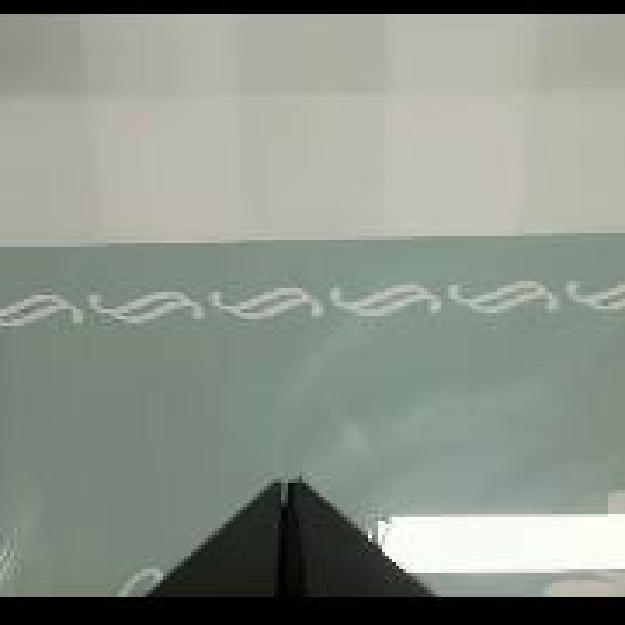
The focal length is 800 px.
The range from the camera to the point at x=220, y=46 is 8.7 inches.
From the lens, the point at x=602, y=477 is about 11.1 inches away.
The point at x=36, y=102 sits 8.6 inches from the camera.
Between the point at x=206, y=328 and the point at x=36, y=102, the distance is 3.2 inches.
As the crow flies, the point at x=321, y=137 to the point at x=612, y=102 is 3.3 inches.
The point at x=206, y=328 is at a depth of 9.8 inches.
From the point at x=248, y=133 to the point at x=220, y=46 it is 1.0 inches.
